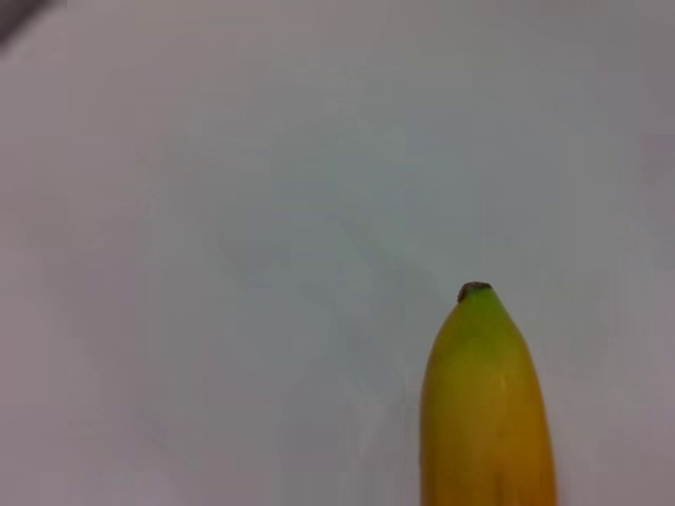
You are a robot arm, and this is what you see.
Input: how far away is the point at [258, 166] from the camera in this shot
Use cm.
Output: I'd estimate 29.1 cm.
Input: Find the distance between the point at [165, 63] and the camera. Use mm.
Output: About 315 mm.
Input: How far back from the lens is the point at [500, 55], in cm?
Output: Maybe 28.3 cm.
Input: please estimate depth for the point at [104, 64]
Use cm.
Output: It's about 31.7 cm away.
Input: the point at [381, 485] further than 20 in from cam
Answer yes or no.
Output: No.
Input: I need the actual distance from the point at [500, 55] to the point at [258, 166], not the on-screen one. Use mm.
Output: The distance is about 117 mm.
